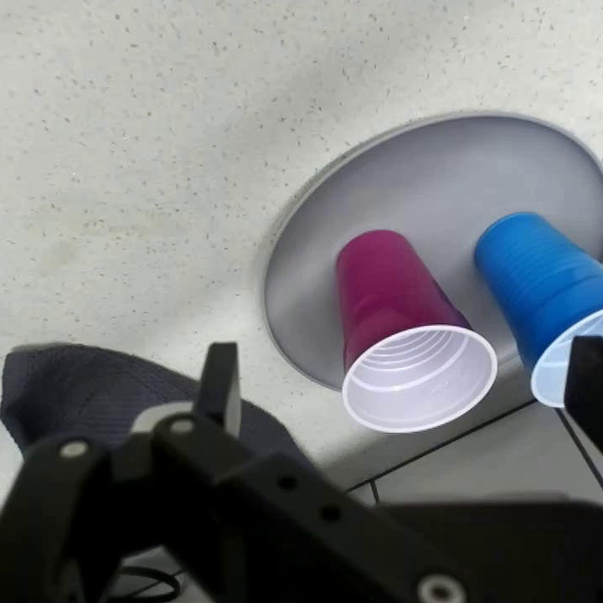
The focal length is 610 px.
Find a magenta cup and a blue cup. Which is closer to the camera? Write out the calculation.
Magenta cup: pixel (419, 361), depth ≈ 41.6 cm
Blue cup: pixel (564, 300), depth ≈ 36.4 cm
Comparison: 36.4 < 41.6
Closer: blue cup
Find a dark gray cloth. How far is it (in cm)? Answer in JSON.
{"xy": [79, 388], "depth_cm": 48.2}
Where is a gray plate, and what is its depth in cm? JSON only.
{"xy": [456, 170], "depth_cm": 40.8}
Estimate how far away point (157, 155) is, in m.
0.369
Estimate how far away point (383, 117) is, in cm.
37.7
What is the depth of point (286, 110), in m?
0.363
